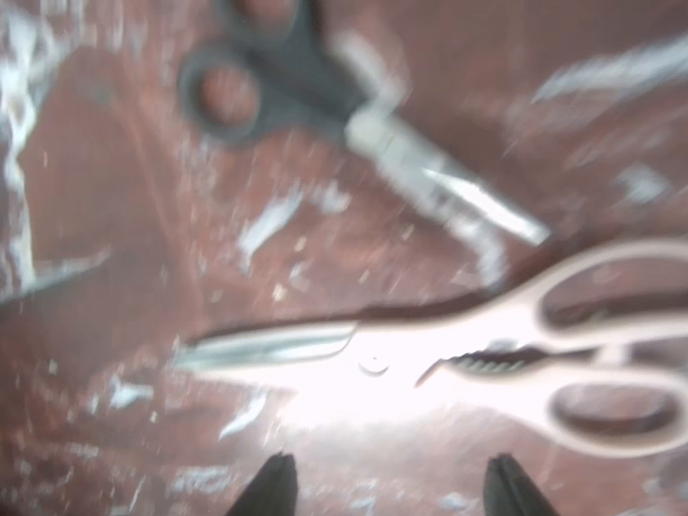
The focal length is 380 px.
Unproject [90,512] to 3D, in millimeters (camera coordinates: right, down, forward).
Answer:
(-138, 131, 228)

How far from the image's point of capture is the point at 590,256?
0.123m

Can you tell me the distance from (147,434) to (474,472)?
158mm

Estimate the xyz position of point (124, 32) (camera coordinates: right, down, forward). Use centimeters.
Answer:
(-8.1, -7.9, 15.3)

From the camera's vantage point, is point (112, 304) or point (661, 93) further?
point (112, 304)

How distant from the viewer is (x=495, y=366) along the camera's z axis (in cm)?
14.0

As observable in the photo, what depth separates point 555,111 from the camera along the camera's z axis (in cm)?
11.7

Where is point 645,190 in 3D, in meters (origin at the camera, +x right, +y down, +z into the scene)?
(0.099, -0.021, 0.114)

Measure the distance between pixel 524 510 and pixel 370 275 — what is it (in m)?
0.091

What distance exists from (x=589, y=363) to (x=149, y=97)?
19.0cm

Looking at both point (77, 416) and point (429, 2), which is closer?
point (429, 2)

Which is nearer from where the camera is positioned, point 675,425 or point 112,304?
point 675,425

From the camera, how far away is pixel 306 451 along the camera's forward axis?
0.177 m

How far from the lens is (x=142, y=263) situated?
0.579 ft

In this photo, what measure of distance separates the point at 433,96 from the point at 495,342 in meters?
0.084

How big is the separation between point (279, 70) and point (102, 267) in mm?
118

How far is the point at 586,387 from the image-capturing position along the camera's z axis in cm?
13.5

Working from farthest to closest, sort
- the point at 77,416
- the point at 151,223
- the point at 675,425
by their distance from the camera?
the point at 77,416
the point at 151,223
the point at 675,425

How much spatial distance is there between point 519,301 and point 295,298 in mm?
87

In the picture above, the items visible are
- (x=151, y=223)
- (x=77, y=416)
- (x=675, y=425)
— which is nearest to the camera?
(x=675, y=425)

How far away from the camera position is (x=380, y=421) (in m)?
0.163

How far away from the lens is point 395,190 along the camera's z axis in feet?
0.452

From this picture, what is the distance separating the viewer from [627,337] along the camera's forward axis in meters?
0.121
